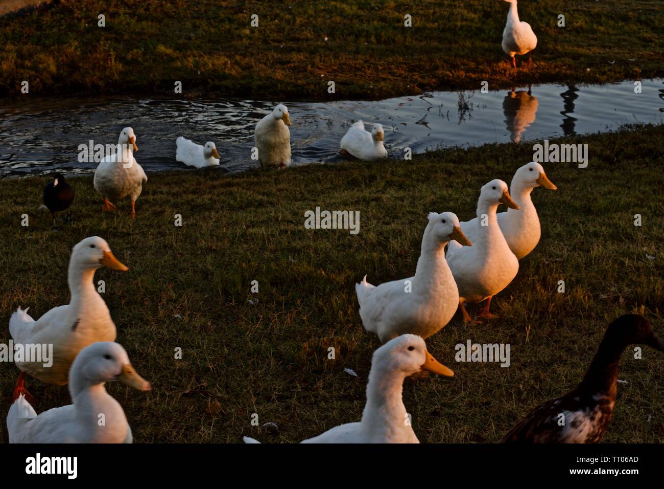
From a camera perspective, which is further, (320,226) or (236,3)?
(236,3)

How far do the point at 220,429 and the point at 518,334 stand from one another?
2.88m

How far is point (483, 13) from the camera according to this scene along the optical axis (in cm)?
2297

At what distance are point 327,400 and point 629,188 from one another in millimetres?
6776

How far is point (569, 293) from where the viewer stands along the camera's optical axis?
6.36m

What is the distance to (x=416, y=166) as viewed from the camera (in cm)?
1129

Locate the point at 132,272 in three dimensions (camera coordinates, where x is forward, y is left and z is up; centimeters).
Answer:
(722, 227, -32)

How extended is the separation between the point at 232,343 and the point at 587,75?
16.0 m

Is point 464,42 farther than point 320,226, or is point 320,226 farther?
point 464,42

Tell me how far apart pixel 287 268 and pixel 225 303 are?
847 mm

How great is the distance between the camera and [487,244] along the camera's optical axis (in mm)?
5840

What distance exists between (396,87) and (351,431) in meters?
14.7

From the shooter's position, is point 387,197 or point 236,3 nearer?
point 387,197

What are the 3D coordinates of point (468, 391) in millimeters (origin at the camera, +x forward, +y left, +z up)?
(5176, -1110, -1193)

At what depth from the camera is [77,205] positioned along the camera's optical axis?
9.54 metres

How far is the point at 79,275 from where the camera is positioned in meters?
4.98

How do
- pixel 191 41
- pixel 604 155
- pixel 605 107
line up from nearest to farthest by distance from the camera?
pixel 604 155
pixel 605 107
pixel 191 41

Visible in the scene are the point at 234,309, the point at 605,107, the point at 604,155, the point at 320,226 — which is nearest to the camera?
the point at 234,309

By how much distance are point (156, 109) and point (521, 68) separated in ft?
34.4

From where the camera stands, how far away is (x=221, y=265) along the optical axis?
7.33 metres

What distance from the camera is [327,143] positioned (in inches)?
538

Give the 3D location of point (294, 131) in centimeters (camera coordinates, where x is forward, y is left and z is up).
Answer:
(1438, 84, 255)

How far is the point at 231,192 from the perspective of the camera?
10242 millimetres
